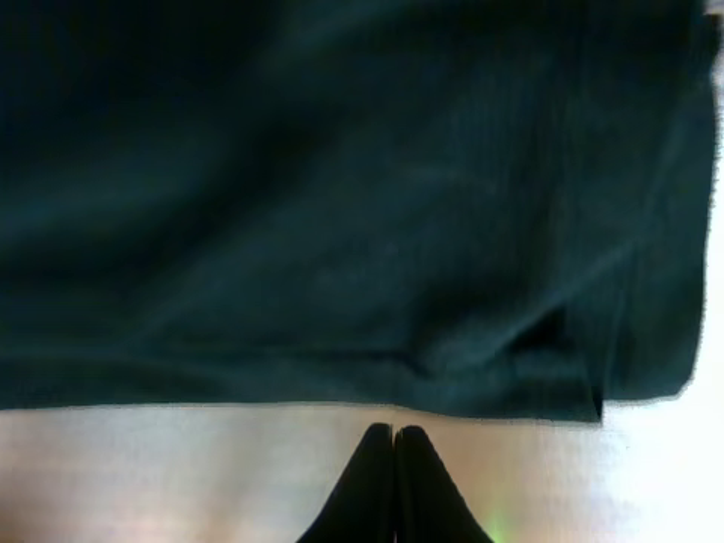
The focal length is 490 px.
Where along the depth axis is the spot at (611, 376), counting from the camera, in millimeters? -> Looks like 152 mm.
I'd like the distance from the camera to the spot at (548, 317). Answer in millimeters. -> Close to 143 mm.
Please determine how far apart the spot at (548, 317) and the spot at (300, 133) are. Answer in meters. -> roughly 0.088 m
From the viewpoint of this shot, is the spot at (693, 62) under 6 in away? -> Yes
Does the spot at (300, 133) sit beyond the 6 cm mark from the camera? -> Yes
